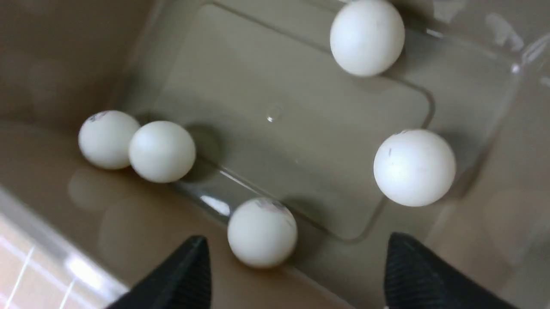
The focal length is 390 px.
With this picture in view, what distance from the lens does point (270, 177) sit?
25.9 cm

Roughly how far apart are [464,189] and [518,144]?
3.9 cm

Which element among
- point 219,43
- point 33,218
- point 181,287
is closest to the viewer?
point 181,287

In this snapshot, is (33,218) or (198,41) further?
(198,41)

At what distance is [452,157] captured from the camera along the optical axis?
0.187 metres

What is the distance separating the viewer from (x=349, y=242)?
237 millimetres

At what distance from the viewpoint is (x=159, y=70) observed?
11.35 inches

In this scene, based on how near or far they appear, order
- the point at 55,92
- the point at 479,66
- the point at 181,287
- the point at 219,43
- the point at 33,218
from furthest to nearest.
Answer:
the point at 219,43, the point at 55,92, the point at 479,66, the point at 33,218, the point at 181,287

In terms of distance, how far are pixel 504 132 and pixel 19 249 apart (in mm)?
379

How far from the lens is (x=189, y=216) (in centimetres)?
24.3

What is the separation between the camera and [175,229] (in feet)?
0.723

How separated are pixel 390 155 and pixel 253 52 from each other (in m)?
0.133

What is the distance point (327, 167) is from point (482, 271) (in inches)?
4.26

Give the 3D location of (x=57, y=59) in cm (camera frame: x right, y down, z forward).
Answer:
(-13.8, -6.2, 23.8)

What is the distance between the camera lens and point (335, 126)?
0.812ft

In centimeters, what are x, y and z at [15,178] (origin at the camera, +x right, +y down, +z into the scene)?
(-13.2, 0.9, 19.3)

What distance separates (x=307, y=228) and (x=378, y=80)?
0.336 ft

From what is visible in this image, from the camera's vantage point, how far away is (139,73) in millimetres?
280

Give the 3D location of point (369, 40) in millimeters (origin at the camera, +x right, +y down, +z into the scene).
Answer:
(43, -60, 193)

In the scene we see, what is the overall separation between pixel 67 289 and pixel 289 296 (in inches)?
8.11

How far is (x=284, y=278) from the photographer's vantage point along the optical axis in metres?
0.227

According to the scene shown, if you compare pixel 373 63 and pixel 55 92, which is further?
pixel 55 92
